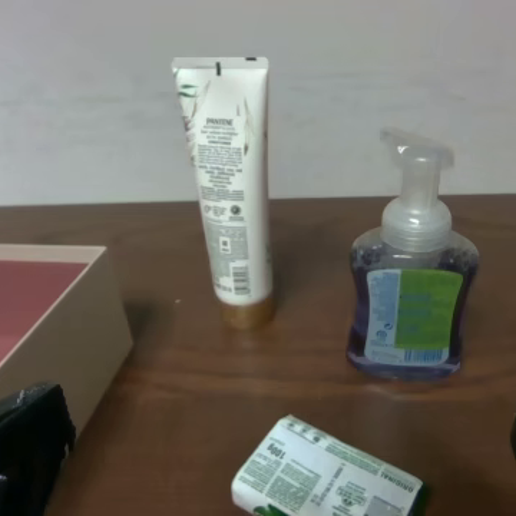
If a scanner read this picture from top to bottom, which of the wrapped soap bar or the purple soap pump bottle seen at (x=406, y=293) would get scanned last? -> The wrapped soap bar
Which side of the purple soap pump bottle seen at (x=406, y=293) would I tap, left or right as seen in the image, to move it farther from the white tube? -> Left
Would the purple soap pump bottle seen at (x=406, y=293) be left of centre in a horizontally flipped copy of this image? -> Yes
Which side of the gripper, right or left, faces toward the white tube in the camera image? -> Left
